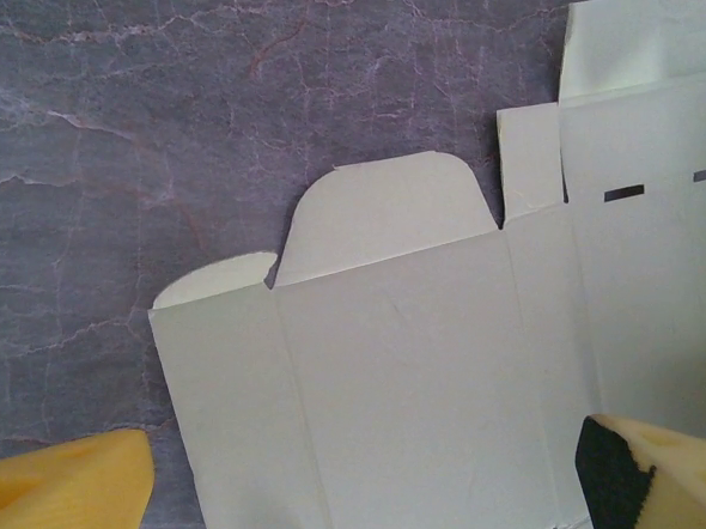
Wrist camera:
**What's the spatial distance between the point at (x=473, y=317) and the point at (x=584, y=301)? Give it in millimetres.**
62 millimeters

**Which is at less depth: the point at (x=620, y=353) or the point at (x=159, y=177)?**
the point at (x=159, y=177)

**Where in the image do you see the paper box, and how far from the camera (in millimetres)?**
(x=411, y=374), 187 millimeters

